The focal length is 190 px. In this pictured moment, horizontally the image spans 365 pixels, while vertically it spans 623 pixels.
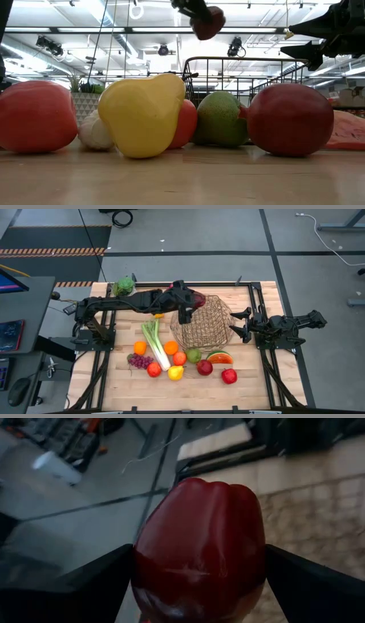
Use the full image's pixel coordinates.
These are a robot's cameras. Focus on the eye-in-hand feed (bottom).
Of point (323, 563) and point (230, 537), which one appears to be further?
point (323, 563)

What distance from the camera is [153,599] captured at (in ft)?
0.289

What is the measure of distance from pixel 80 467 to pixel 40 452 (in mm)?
904

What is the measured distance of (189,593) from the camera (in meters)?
0.080

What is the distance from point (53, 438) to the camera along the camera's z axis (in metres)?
3.146

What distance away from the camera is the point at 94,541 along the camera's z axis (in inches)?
87.33

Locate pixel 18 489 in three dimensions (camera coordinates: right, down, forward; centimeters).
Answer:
(-362.7, -70.5, 399.7)

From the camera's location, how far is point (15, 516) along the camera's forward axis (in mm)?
3877

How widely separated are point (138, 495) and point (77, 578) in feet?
7.381

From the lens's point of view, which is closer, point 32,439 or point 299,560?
point 299,560

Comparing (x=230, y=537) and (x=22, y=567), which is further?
(x=22, y=567)

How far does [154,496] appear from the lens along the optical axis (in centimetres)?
207.3

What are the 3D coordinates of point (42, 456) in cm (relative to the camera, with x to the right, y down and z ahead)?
(-245.0, -114.8, 315.4)

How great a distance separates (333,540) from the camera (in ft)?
1.056

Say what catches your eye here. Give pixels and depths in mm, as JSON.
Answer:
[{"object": "dark red pepper", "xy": [199, 546], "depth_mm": 81}]

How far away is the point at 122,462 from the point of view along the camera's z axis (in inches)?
113.37

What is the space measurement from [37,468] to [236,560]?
3916 millimetres

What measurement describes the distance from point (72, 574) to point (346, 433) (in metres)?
0.562
